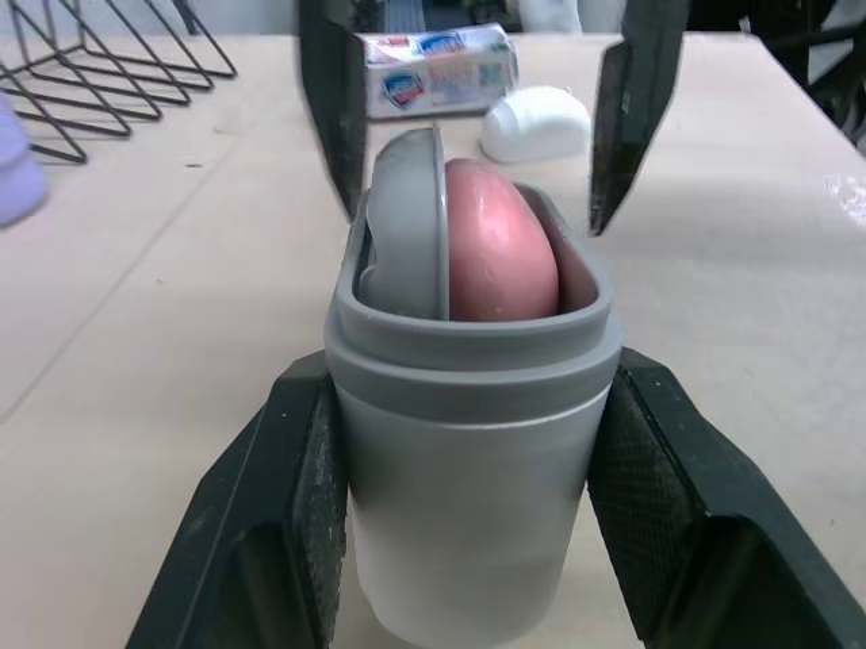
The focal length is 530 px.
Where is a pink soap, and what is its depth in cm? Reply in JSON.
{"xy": [498, 242], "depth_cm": 7.6}
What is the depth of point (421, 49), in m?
0.365
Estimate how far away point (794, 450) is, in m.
0.172
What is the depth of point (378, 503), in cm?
8.1
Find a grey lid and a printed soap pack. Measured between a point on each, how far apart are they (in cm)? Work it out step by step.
Grey lid: at (405, 223), depth: about 7.1 cm
Printed soap pack: at (441, 69), depth: about 35.1 cm
Gap in the image plane: about 15.4 cm
Depth gap = 35.1 - 7.1 = 28.0 cm
Total distance = sqrt(gap in the image plane^2 + depth gap^2) = sqrt(15.4^2 + 28.0^2) = 32.0 cm
